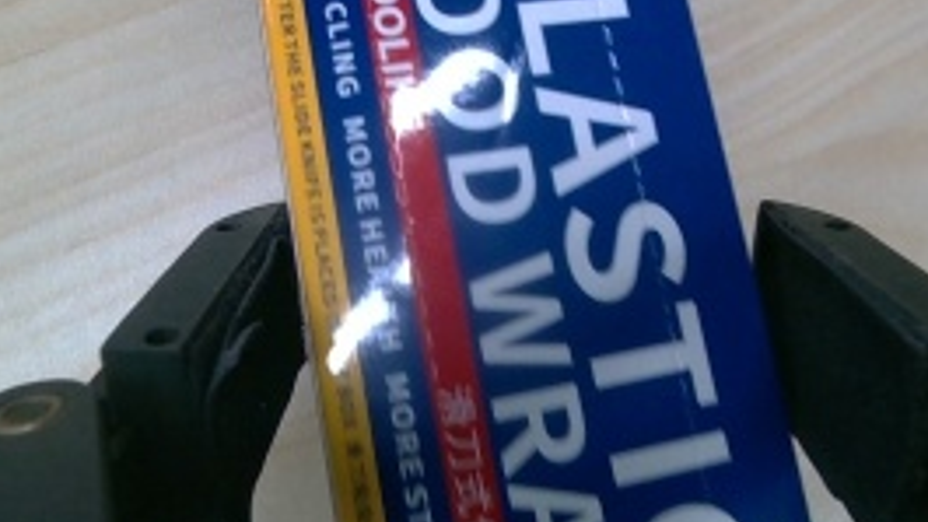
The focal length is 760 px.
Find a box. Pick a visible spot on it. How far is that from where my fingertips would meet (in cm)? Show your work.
Where the fingertips would meet: pixel (517, 257), depth ≈ 11.4 cm
Box: pixel (569, 492), depth ≈ 8.0 cm
Ahead = object depth − fingertip depth = 8.0 − 11.4 = -3.4 cm
Right of the fingertips ≈ 0.3 cm
Down from the fingertips ≈ 2.2 cm
Distance = √(ahead² + right² + down²) = √((-3.4)² + 0.3² + 2.2²) = 4.1 cm
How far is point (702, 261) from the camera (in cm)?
8.6
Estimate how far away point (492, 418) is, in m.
0.080
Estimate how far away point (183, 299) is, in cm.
7.5
